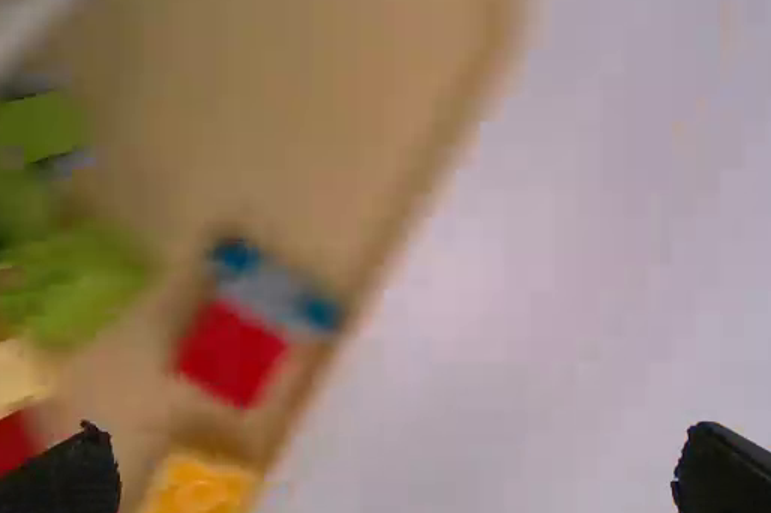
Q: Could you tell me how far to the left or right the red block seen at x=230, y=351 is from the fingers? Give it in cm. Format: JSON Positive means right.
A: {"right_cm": -6.0}
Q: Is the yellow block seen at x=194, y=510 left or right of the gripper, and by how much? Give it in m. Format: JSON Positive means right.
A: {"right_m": -0.082}
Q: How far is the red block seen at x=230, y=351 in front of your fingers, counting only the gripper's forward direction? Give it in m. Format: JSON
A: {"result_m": 0.102}
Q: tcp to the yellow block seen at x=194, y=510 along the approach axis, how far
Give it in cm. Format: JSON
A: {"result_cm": 9.2}
